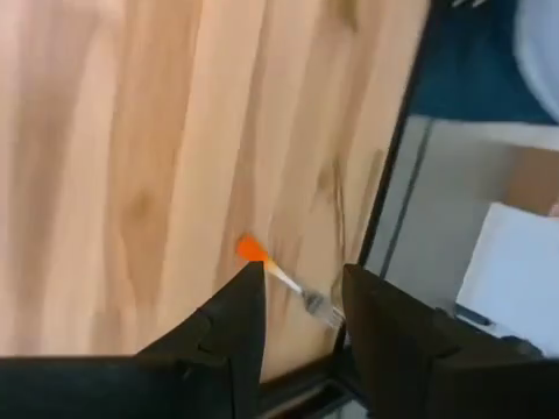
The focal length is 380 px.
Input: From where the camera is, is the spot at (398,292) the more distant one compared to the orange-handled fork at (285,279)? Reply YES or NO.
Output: NO
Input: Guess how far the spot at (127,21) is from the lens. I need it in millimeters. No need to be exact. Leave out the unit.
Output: 190
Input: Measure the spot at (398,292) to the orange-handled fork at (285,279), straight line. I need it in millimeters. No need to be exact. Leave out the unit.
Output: 256
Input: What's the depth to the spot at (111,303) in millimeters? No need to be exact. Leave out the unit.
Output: 233
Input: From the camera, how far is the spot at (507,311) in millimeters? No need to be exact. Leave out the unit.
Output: 2651
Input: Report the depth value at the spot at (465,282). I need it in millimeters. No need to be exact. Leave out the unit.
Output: 2826
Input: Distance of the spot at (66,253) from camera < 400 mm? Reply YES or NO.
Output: YES
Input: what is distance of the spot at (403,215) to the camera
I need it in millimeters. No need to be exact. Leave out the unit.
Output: 2012
